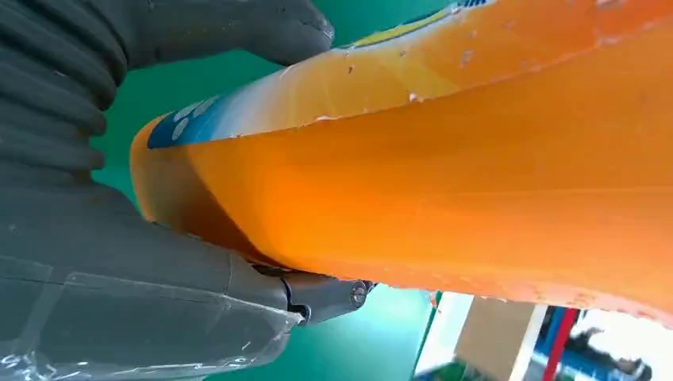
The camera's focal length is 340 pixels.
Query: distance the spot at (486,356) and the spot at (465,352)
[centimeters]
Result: 4.5 centimeters
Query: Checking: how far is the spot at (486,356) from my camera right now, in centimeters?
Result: 72.3 centimeters
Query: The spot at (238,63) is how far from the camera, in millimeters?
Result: 225 millimeters
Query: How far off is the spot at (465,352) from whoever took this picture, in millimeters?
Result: 750 millimeters
